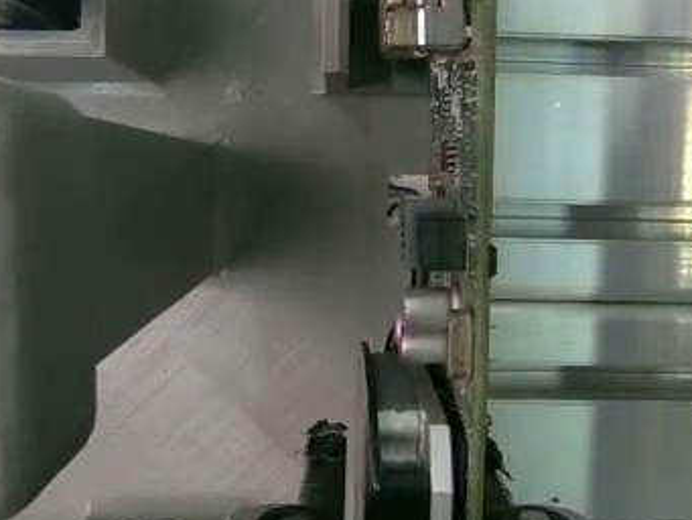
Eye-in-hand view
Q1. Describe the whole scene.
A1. A green circuit board is seen edge-on, running from top to bottom, with metal and dark components sticking out from its left side. To its right is a shiny, pale metal surface with grooves, and to its left is a grey surface with a large dark grey shape. Black parts and a round, dark piece with a silvery middle are near the bottom.

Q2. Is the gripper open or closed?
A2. Can't tell from this photo

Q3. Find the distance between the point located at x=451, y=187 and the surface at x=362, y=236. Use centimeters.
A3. About 6.7 cm, straight-line.

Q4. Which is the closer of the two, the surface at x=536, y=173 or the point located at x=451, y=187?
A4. Looks like the point located at x=451, y=187.

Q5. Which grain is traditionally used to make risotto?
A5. Rice

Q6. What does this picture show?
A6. It shows a close view of a circuit board seen from its edge, between a grey surface and a grooved metal one.

